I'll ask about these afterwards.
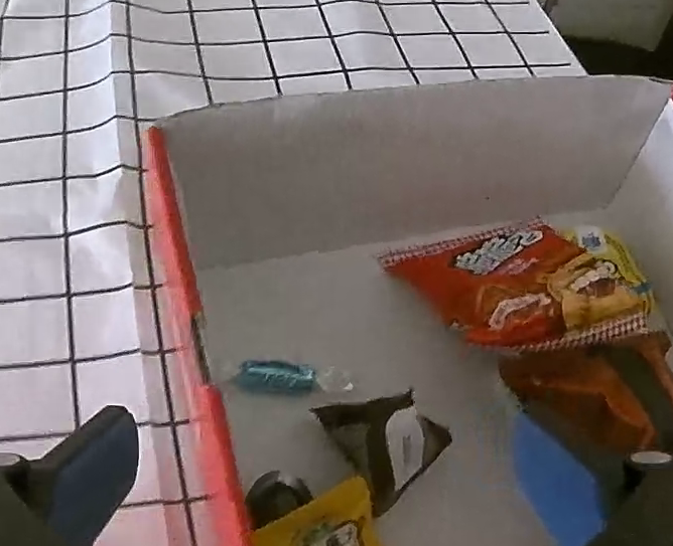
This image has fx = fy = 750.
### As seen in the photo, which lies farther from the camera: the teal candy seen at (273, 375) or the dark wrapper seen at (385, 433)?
teal candy

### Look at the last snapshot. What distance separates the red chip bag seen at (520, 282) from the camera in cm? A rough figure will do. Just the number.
35

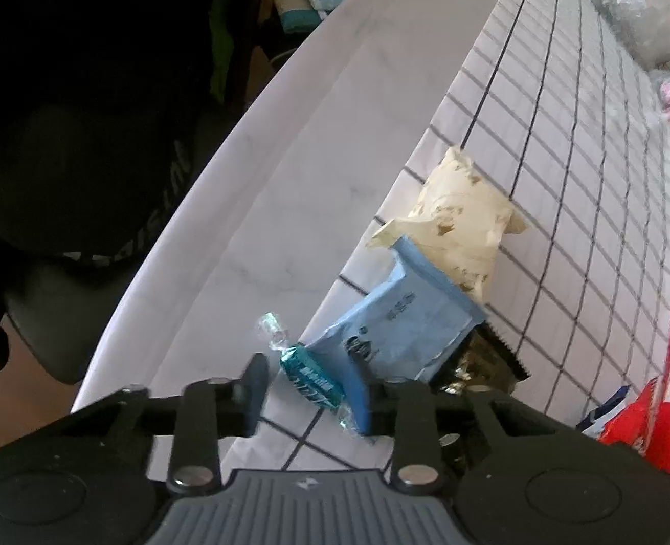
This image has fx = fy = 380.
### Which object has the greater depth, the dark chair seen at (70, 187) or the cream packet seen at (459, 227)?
dark chair

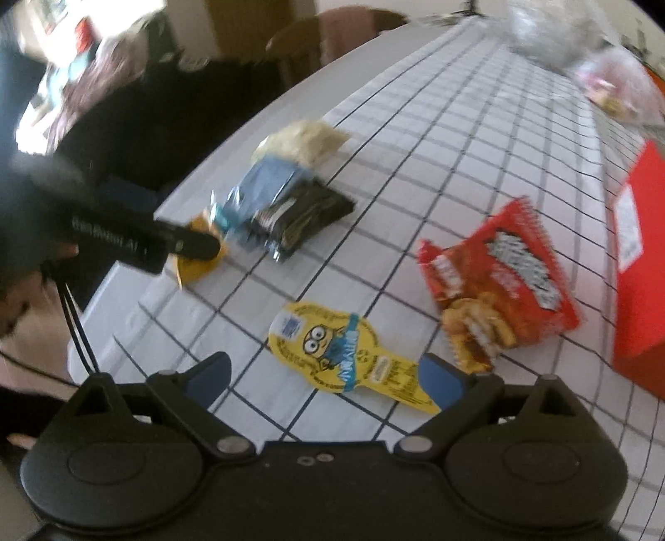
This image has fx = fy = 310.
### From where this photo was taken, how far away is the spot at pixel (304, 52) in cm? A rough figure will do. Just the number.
63

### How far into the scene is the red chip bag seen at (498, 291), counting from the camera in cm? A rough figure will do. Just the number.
16

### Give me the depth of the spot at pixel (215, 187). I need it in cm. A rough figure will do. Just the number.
29

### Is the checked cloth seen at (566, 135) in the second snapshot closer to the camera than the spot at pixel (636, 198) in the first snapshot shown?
Yes

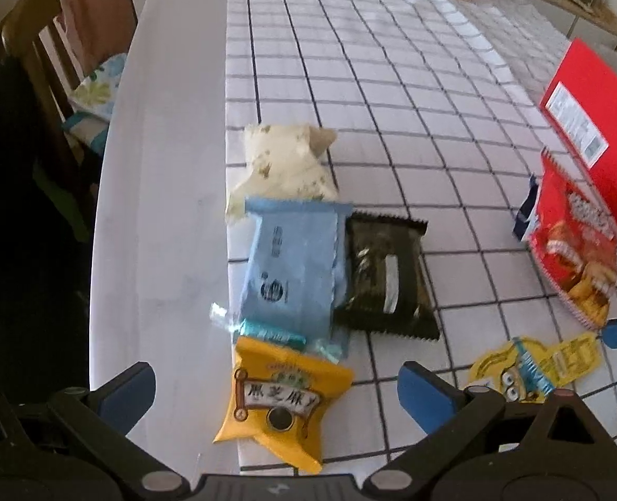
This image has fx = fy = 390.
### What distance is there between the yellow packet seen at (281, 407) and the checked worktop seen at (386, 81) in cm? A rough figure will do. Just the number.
31

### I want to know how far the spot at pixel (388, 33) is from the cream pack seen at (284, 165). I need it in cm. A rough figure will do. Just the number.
32

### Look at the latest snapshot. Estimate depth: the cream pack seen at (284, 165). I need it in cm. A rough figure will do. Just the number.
21

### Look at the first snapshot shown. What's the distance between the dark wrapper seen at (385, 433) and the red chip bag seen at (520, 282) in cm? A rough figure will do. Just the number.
10

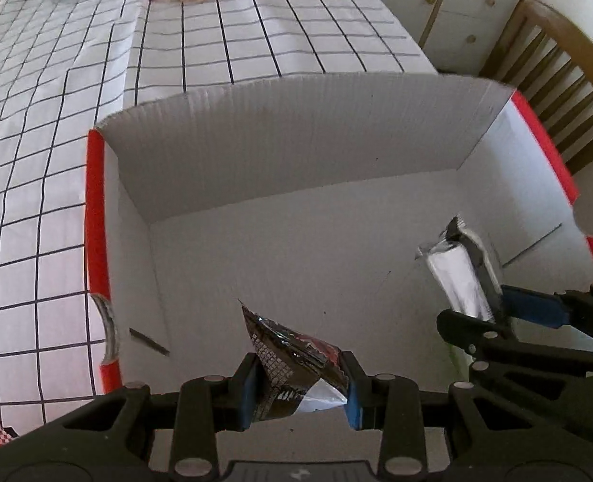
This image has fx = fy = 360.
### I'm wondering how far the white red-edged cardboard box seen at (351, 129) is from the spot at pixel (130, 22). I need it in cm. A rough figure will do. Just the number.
34

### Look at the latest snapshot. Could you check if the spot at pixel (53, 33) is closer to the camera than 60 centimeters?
Yes

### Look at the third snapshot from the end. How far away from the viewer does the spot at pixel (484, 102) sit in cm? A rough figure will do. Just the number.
33

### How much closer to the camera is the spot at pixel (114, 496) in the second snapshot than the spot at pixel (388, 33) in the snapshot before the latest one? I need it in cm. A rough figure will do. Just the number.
37

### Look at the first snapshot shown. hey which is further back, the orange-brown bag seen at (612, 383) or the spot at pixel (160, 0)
spot at pixel (160, 0)

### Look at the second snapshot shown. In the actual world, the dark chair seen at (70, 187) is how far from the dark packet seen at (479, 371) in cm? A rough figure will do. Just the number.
37

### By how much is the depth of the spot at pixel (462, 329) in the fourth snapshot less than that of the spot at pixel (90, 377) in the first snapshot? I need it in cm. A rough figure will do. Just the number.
12

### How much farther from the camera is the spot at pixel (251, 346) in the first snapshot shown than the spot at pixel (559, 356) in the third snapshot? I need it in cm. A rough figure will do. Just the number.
19

